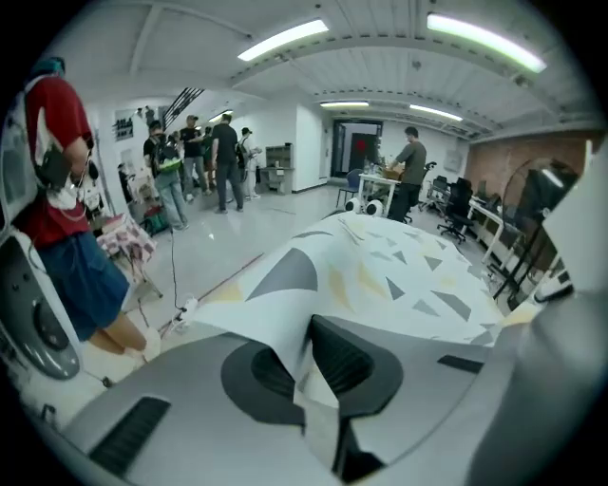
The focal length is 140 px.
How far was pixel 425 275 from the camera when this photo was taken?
338 mm

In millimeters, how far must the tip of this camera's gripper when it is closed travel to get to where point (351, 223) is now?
487

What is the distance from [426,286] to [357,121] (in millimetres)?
6286

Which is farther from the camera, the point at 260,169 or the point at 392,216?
the point at 260,169

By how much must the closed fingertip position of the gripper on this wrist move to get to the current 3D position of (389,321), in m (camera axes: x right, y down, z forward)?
(0.146, 0.086, 0.118)

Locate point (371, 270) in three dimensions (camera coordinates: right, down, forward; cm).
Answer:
(16.6, 6.0, 34.5)

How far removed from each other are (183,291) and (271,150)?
4076 mm

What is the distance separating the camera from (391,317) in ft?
0.770

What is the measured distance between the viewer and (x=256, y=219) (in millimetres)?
2365

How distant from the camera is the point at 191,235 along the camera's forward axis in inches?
71.73

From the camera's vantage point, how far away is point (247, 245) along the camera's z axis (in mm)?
1726

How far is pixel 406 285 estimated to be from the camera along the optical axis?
1.006 feet

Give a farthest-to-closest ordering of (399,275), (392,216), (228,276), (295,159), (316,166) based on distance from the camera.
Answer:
(316,166)
(295,159)
(392,216)
(228,276)
(399,275)

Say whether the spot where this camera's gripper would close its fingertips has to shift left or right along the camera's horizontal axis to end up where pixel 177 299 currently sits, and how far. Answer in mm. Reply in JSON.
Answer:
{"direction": "left", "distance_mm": 1177}

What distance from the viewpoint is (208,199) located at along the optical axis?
10.433 ft

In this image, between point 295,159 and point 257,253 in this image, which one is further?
point 295,159

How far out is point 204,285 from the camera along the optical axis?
1177 millimetres

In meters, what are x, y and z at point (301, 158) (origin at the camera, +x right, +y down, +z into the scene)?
(-0.138, -2.507, 3.707)

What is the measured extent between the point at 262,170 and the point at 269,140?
2.929 ft

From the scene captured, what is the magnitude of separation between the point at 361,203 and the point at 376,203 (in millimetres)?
276

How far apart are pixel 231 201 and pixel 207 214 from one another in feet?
2.727

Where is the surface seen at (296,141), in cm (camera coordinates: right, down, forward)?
(-25.3, -275.6, 330.6)

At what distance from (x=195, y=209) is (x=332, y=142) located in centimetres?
532.3

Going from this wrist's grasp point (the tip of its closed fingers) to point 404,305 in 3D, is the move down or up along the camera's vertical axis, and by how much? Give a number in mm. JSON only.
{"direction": "down", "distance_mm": 71}

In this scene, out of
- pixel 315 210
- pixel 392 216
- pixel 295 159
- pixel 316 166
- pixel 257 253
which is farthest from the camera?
pixel 316 166

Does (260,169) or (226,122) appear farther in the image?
(260,169)

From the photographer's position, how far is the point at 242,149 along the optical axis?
2734mm
